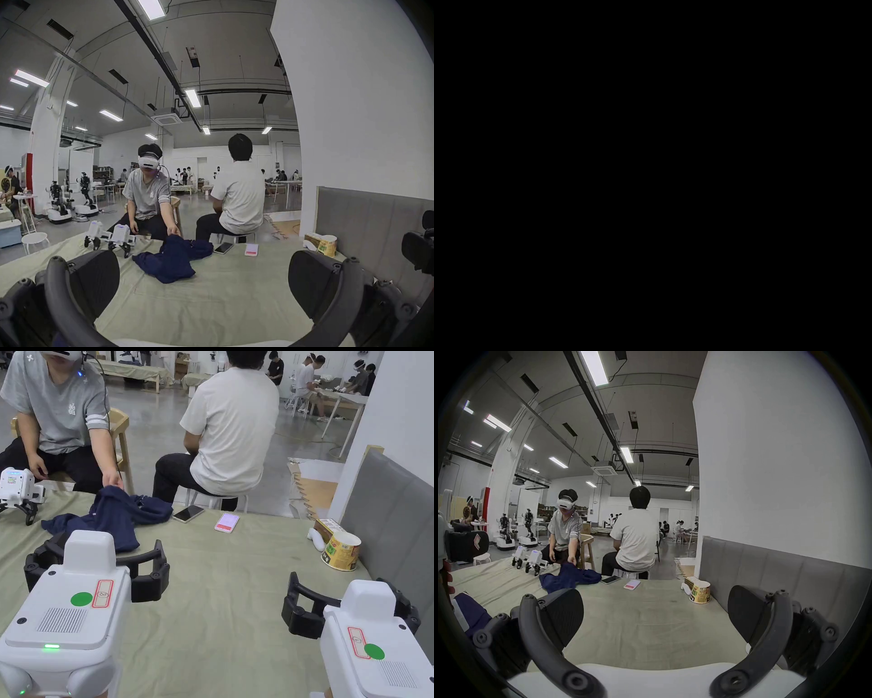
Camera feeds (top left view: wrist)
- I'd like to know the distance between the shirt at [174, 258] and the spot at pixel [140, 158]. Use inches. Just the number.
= 30.8
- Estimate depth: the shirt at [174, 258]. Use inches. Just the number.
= 24.7
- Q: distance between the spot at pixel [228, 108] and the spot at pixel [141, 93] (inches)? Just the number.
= 197.1
